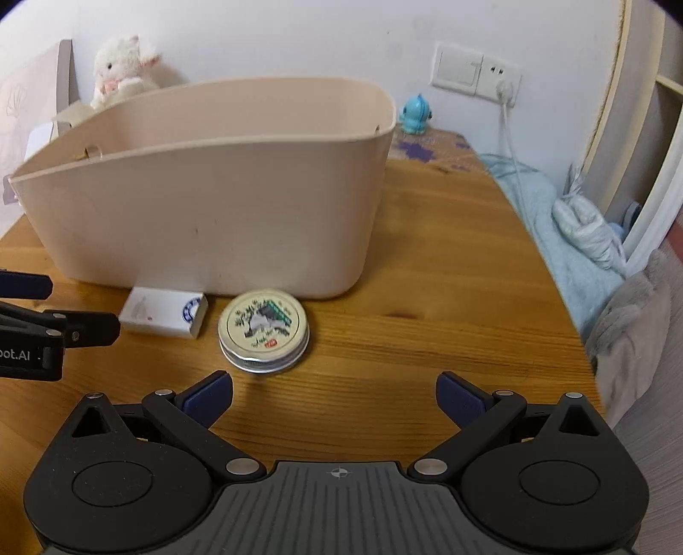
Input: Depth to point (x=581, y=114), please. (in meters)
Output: 0.437 meters
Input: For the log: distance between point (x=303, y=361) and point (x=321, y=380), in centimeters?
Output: 1.7 centimeters
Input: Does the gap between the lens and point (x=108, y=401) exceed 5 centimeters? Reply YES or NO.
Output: YES
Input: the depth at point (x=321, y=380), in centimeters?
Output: 18.3 centimeters
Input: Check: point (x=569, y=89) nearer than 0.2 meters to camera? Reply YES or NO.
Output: NO
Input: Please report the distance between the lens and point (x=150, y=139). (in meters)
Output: 0.293 meters
